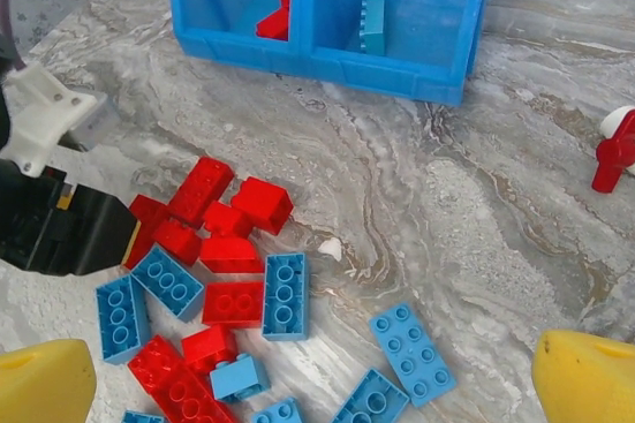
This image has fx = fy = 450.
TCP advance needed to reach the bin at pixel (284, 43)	38 cm
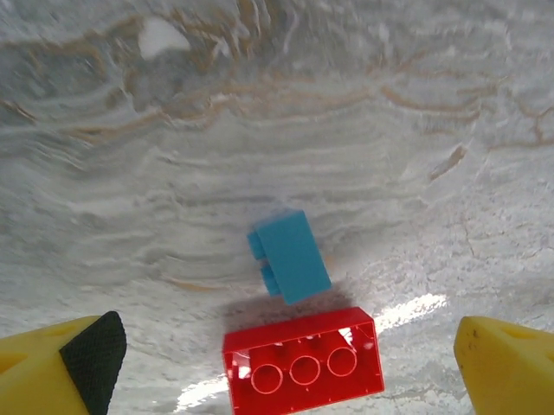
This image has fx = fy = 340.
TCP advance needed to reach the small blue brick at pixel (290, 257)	4 cm
